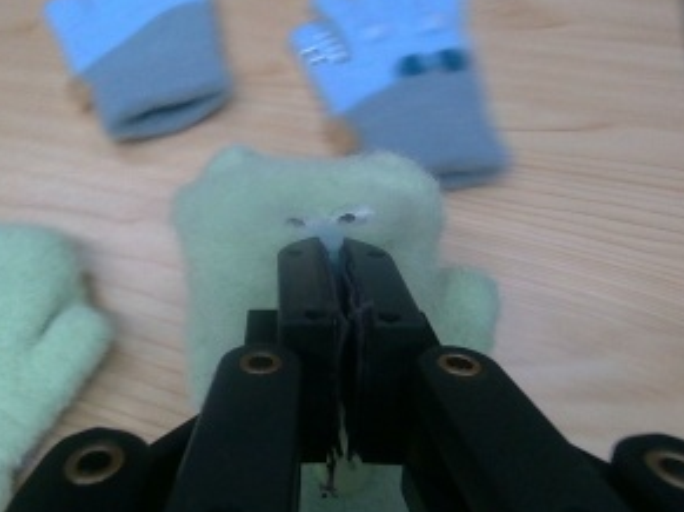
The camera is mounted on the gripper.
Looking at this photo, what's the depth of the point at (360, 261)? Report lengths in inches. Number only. 4.0
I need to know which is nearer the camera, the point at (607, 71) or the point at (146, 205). point at (146, 205)
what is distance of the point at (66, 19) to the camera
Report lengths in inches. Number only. 9.2
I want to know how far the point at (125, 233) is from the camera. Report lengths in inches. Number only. 7.6
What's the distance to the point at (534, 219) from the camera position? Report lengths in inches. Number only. 8.4
